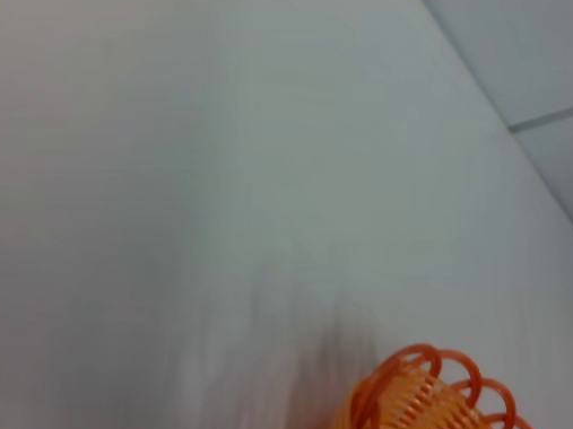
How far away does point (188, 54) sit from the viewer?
0.245 m

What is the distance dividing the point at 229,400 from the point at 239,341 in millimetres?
20

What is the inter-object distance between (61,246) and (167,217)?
1.71 inches

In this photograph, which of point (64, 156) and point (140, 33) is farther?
point (140, 33)

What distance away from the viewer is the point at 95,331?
0.178 meters

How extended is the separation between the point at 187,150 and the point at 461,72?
1.209 feet

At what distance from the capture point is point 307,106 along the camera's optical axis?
31.2 centimetres

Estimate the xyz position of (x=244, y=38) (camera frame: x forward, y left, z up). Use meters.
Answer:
(0.280, 0.017, 0.072)

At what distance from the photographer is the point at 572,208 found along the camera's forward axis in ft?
2.418

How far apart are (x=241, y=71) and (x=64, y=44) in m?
0.089

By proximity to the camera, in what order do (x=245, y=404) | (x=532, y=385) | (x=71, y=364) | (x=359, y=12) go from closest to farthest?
(x=71, y=364), (x=245, y=404), (x=359, y=12), (x=532, y=385)

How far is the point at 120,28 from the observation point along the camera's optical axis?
0.217 meters

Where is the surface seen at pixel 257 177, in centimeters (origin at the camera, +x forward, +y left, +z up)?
(26.2, 1.1, 1.4)

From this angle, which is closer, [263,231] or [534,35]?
[263,231]

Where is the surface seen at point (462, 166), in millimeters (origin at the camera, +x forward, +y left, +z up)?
(483, -121, 33)

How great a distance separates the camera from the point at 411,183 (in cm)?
39.4

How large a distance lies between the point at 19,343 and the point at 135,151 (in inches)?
2.82

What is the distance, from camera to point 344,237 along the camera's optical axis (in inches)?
12.12

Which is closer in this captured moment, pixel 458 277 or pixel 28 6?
pixel 28 6

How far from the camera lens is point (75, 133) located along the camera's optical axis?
0.189 metres

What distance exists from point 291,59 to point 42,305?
181 mm

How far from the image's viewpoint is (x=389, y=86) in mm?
404

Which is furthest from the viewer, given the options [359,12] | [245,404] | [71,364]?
[359,12]
